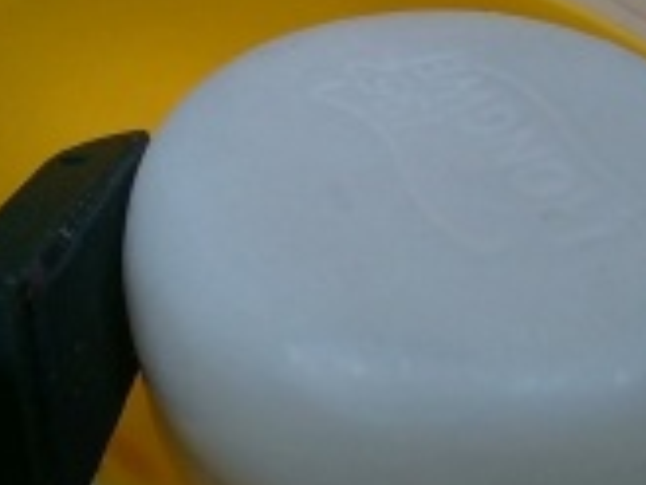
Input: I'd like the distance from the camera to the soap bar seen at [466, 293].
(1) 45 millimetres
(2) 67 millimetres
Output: 2
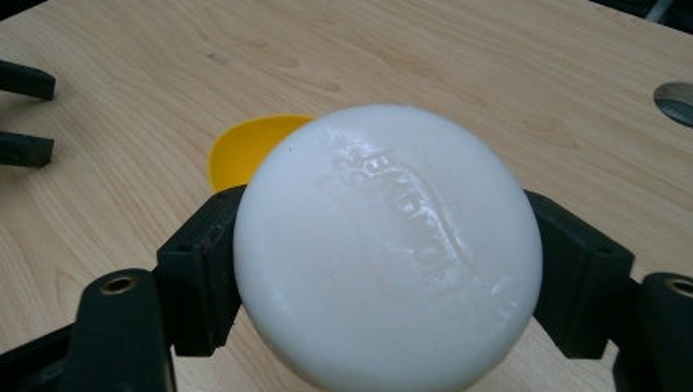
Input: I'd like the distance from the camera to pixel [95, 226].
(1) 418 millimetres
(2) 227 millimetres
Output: 2
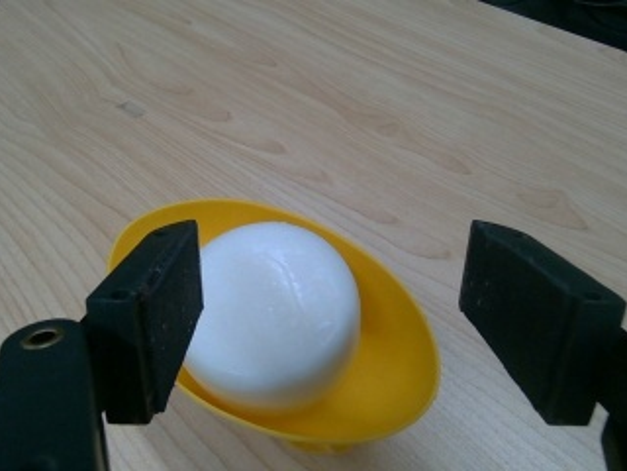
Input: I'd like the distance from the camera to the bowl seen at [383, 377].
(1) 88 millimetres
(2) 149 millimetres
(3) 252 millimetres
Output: 2
